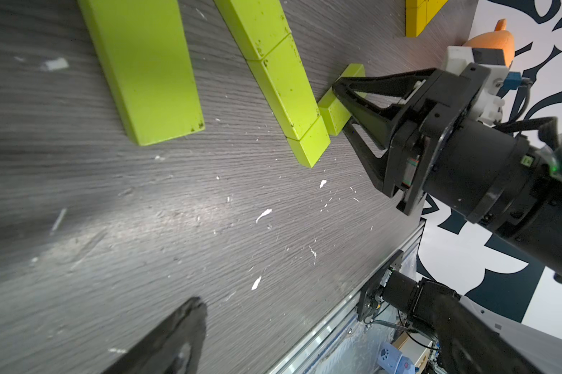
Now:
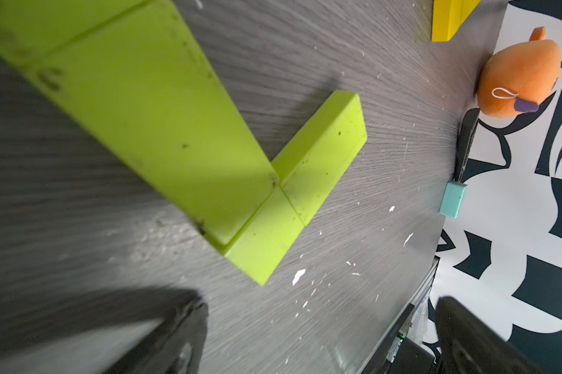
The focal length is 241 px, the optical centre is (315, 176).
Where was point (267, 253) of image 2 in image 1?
[313, 151]
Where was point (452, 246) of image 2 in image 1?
[436, 208]
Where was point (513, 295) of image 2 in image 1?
[485, 245]
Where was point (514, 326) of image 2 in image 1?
[486, 270]
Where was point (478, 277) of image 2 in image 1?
[457, 232]
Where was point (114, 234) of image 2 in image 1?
[259, 129]
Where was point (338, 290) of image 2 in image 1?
[344, 207]
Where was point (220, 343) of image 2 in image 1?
[286, 206]
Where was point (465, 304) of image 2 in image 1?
[447, 257]
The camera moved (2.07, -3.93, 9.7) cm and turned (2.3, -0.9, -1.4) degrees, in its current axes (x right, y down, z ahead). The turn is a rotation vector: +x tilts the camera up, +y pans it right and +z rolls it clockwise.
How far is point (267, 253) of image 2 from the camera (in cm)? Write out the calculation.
In image 1: (313, 151)
Lens distortion: small
Corrected for the turn = (313, 151) rotated by (-2.3, 0.9, 1.4) degrees = (317, 161)
Disparity in y = 161 - 253 = -92 px
Pixels from centre = 161 - 176 = -15 px
Depth = (focal length * move down - pixels from centre * move ahead) / disparity = (241 * (-3.93) - (-15) * 9.7) / (-92) = (-947.13 - (-145.5)) / (-92) = -801.63 / (-92) = 8.7 cm
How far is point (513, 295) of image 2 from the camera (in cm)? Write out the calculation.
In image 1: (485, 245)
Lens distortion: small, but non-square pixels can throw off triangulation
Depth by eye ≈ 54.1 cm
